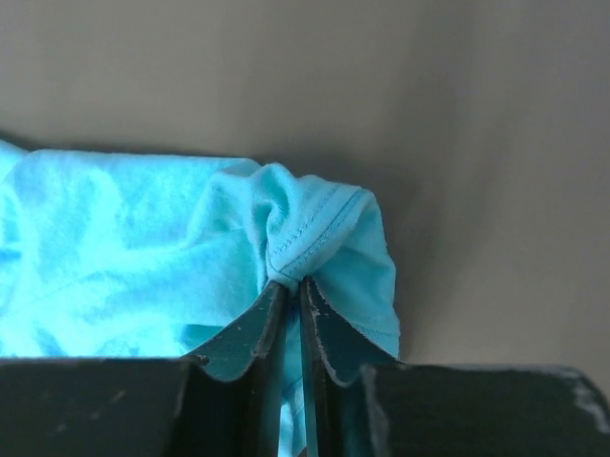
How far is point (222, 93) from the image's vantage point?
14.9 centimetres

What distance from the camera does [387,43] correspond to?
12.9 centimetres

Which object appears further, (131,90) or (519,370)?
(131,90)

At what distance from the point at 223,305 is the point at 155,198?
1.96 inches

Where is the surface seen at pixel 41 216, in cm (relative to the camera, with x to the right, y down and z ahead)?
(-10.7, -0.5, 15.9)

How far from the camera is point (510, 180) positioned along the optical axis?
129mm

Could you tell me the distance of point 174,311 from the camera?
0.526ft

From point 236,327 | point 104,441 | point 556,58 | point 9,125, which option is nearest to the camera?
point 104,441

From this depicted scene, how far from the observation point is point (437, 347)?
15.1 cm

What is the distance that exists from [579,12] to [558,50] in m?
0.01

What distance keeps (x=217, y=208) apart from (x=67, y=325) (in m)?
0.10

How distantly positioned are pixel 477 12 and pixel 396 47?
25mm

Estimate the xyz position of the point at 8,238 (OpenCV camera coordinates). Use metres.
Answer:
(-0.135, 0.005, 0.178)

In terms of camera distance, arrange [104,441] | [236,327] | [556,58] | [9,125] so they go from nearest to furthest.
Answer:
[104,441] < [236,327] < [556,58] < [9,125]

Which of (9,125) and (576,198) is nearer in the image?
(576,198)

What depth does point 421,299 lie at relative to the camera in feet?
0.48

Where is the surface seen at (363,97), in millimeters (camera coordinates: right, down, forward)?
(20, -45, 135)

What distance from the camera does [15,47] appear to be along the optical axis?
17.0cm

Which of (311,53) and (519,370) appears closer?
(519,370)

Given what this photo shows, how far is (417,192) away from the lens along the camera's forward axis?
0.454 feet

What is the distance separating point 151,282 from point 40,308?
0.215 feet

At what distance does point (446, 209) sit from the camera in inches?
5.40
